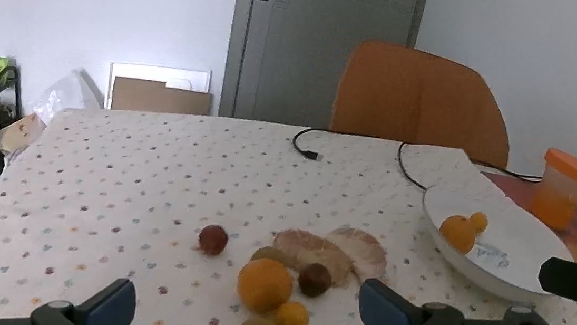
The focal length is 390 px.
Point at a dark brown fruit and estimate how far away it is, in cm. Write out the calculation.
Pixel: (313, 280)
Opposite edges: (309, 264), (319, 295)
Apparent span = √((319 − 309)² + (295 − 264)²) = 33 px
Physical span ≈ 2.5 cm
Distance = focal length × physical span ÷ apparent span = 390 × 2.5 ÷ 33 = 29.5 cm
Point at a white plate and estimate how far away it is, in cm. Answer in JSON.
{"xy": [504, 263], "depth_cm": 35.8}
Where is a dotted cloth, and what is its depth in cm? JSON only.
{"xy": [114, 194], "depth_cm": 36.1}
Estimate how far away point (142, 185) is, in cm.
38.2
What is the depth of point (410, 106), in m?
0.807
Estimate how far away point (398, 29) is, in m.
1.633
